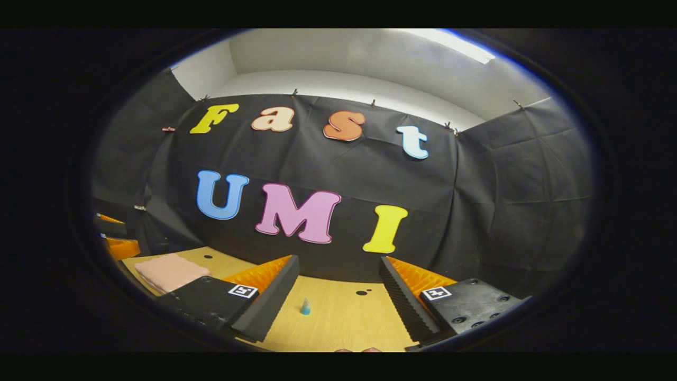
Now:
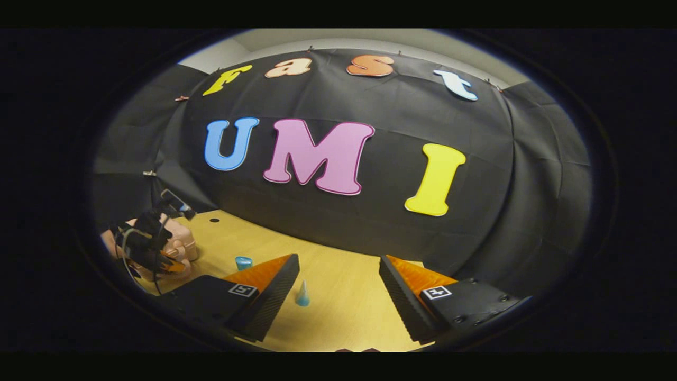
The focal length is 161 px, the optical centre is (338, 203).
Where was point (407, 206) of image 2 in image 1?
[364, 248]
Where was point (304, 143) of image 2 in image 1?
[289, 206]
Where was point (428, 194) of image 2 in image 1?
[379, 240]
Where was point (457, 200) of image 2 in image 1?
[401, 241]
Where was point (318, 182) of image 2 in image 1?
[300, 235]
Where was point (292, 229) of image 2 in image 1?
hidden
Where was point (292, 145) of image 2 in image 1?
[279, 207]
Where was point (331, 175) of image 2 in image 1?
[309, 231]
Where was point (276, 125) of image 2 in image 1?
[264, 187]
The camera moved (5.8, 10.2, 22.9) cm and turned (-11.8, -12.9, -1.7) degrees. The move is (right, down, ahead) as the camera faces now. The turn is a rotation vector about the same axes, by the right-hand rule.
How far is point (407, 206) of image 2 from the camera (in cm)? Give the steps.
Same point in image 1: (364, 248)
Lens distortion: too large to triangulate
Depth: about 55.4 cm
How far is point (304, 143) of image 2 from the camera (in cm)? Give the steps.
Same point in image 1: (289, 206)
Lens distortion: too large to triangulate
Depth: about 55.5 cm
